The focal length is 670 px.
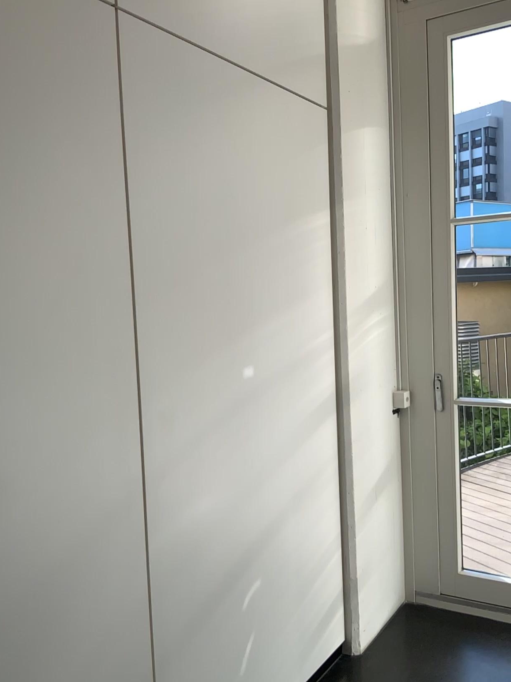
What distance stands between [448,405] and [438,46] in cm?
154

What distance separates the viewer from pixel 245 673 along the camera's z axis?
2.06 metres

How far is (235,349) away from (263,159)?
2.08 ft

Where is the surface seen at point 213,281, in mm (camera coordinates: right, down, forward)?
(-120, -174, 1927)

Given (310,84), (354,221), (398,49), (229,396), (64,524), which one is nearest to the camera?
(64,524)

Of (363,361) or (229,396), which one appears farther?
(363,361)

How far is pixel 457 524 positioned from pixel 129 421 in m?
1.92

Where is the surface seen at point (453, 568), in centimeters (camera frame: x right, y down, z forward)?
(90, 102, 299)

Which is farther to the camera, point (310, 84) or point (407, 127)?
point (407, 127)

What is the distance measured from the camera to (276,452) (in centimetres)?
223

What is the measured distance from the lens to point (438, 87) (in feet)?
9.44

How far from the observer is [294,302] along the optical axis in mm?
2345

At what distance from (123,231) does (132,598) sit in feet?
2.95

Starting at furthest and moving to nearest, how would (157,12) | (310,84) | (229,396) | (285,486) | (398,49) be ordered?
(398,49), (310,84), (285,486), (229,396), (157,12)

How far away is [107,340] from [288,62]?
4.24 feet

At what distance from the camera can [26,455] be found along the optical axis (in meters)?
1.36

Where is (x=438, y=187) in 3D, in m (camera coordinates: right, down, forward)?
(0.79, -0.67, 2.89)

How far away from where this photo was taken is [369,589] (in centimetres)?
277

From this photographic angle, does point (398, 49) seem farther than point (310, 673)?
Yes

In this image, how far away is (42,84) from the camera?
140cm

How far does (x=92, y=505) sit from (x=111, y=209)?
27.1 inches

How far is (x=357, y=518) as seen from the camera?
8.80 ft

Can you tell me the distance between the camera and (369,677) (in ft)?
8.12
